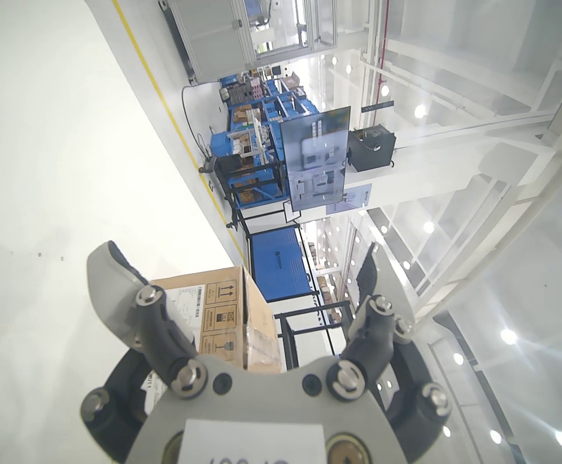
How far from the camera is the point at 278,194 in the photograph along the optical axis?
3715 mm

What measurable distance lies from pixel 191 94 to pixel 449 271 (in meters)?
5.985

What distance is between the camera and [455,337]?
14.808 feet

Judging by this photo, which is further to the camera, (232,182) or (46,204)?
(232,182)

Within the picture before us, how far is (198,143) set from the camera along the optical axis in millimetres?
2716

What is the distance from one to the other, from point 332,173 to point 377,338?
3110mm

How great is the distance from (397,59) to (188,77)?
14.147 feet

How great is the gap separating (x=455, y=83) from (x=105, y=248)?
18.659 ft

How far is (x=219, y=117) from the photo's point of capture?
13.529 feet

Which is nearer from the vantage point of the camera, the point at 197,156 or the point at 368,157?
the point at 197,156

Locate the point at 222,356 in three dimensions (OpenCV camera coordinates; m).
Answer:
(-0.052, 0.139, 0.238)

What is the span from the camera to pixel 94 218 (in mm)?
261

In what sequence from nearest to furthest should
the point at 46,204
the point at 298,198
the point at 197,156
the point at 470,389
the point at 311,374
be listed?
the point at 311,374
the point at 46,204
the point at 197,156
the point at 298,198
the point at 470,389

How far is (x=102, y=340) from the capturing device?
0.787 ft

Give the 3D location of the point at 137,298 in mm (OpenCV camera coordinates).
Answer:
(-49, 23, 78)

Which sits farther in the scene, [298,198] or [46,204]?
[298,198]

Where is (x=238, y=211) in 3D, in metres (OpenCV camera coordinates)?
(-0.544, -0.435, 3.792)

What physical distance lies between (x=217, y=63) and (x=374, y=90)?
142.18 inches

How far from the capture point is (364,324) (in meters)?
0.078

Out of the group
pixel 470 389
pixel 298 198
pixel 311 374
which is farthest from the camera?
pixel 470 389

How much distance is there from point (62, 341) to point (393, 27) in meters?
6.349

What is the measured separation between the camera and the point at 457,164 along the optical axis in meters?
3.651

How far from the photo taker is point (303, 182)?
2954 millimetres
